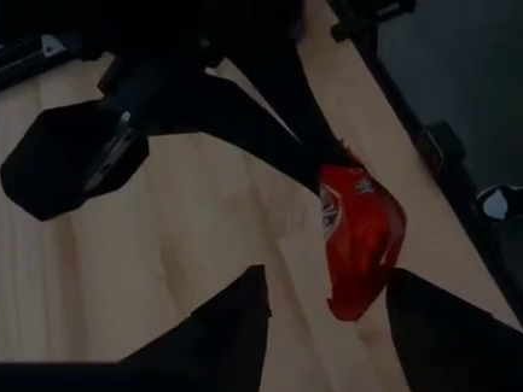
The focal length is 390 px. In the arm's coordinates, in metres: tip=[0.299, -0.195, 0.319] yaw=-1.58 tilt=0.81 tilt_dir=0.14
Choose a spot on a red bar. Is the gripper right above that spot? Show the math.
Red bar: at (358, 235)
Where the gripper would land: (335, 296)
Offset right in the image ≈ 0.008 m
Offset up in the image ≈ 0.016 m
Image right, in the arm's axes = (cos(yaw), sin(yaw)) = (cos(-1.58), sin(-1.58)) = (-0.009, -1.000)
Image up, in the arm's axes = (-sin(yaw), cos(yaw)) = (1.000, -0.009)
Move = offset right · image right + offset up · image up = 0.008 · (-0.009, -1.000) + 0.016 · (1.000, -0.009) = (0.016, -0.008) m
New position = tip + move = (0.299, -0.195) + (0.016, -0.008) = (0.315, -0.203) m
Distance to move = √(0.016² + (-0.008)²) = 0.018 m
Lined up (within 0.02 m)? 0.018 < 0.02, so yes
